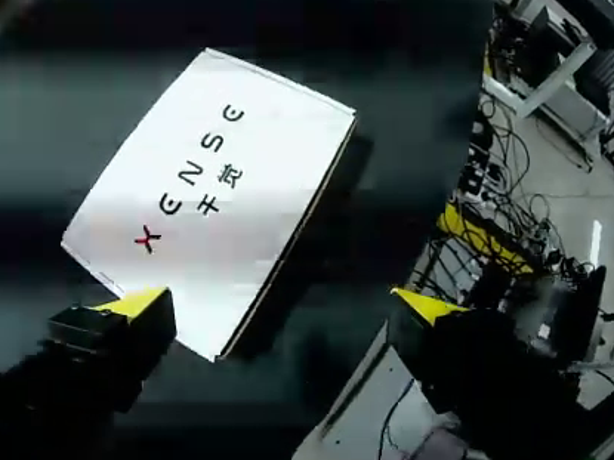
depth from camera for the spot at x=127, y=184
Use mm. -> I'd estimate 184 mm.
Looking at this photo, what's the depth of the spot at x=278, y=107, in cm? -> Approximately 21.0 cm.
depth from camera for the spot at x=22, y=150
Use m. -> 0.218 m or so.
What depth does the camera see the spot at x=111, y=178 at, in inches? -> The depth is 7.2 in.
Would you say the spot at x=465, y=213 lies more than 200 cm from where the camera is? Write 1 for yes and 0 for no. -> 0
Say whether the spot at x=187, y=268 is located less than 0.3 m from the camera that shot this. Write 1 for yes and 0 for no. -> 1
